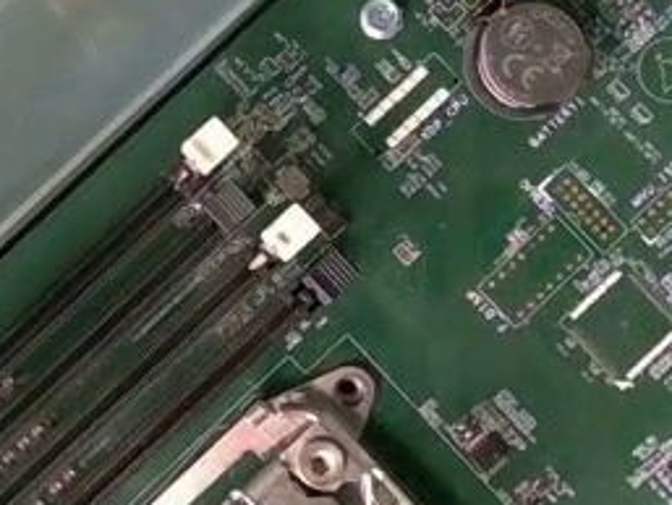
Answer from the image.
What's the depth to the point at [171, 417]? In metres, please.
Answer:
0.192 m
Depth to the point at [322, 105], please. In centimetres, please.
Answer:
19.5 cm
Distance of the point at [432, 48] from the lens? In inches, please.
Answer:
7.7 in
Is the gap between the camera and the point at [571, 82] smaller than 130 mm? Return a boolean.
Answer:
False
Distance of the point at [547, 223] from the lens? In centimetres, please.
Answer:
19.8 cm
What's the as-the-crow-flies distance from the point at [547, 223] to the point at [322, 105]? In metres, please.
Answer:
0.048 m
